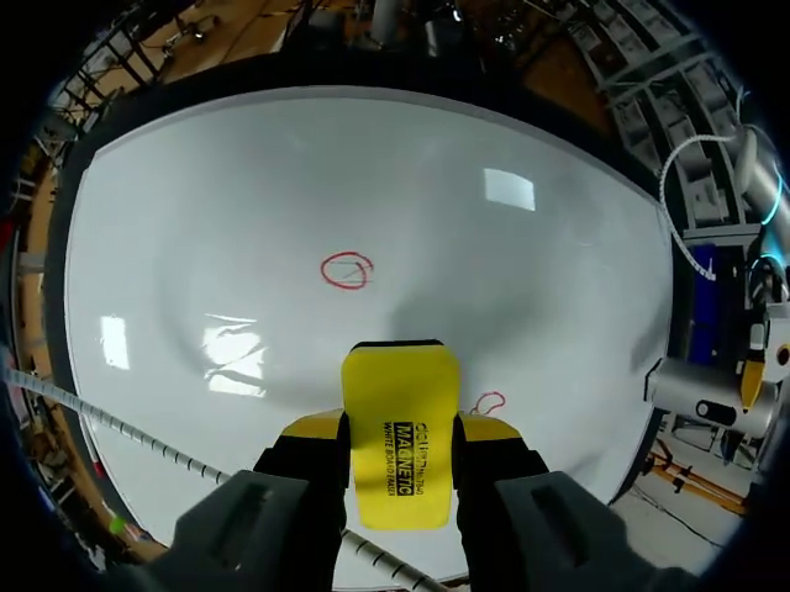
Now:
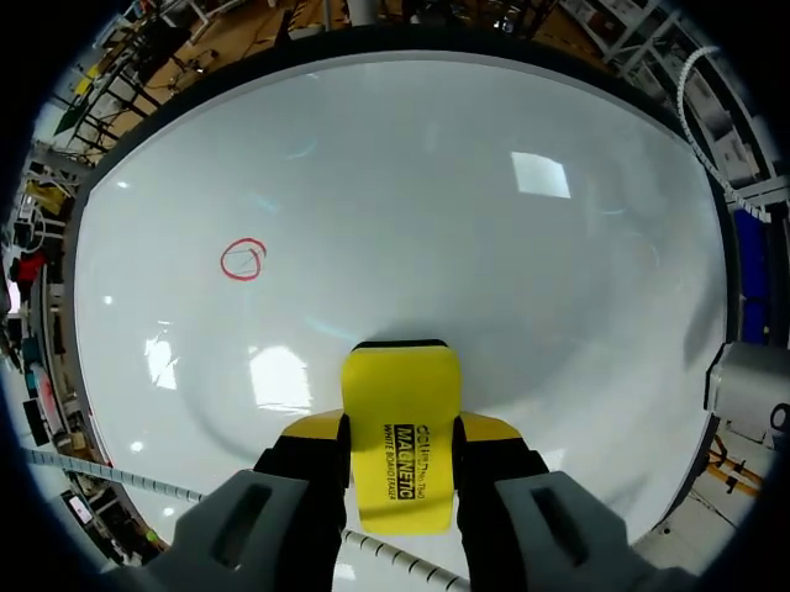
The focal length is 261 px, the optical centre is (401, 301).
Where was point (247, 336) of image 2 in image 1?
[346, 336]
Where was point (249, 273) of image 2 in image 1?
[354, 283]
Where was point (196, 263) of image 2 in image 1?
[286, 265]
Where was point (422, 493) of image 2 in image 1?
moved
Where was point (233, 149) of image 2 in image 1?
[328, 159]
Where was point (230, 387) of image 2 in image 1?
[318, 381]
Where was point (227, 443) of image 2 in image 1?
hidden
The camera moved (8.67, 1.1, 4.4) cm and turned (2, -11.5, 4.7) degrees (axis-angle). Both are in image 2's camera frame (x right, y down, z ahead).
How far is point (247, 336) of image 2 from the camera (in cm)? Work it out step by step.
Same point in image 1: (346, 336)
Lens distortion: too large to triangulate
Depth ~ 12.7 cm
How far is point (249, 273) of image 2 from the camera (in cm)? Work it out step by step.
Same point in image 1: (354, 283)
Lens distortion: too large to triangulate
Depth ~ 12.7 cm
